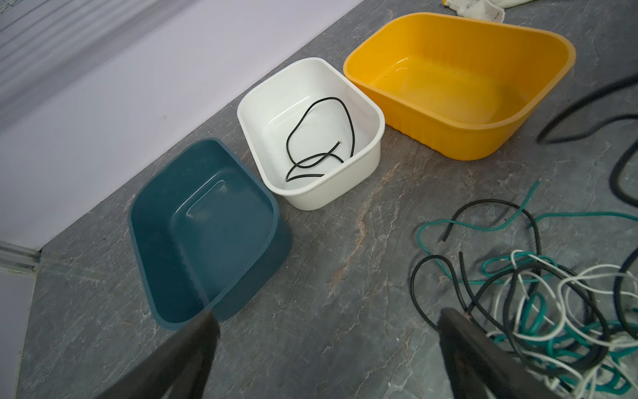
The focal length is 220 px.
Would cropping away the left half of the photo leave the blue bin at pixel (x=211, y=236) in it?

no

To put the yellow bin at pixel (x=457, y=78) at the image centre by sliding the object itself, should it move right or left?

left

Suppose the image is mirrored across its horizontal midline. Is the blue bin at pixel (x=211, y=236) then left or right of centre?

left

